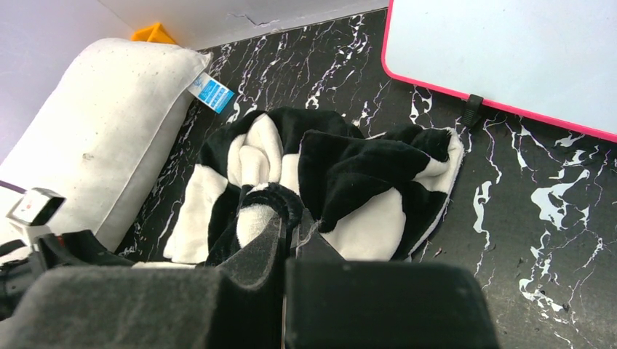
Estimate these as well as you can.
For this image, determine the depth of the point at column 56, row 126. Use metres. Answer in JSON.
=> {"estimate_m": 0.531}
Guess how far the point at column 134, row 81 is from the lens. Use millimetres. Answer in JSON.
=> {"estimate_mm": 541}
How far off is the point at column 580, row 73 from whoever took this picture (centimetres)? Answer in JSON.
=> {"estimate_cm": 24.9}
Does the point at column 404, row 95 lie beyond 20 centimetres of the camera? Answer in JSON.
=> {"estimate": true}
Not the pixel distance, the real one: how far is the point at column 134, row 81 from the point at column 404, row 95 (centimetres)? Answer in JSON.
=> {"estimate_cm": 45.2}
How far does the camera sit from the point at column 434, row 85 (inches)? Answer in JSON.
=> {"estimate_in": 13.9}
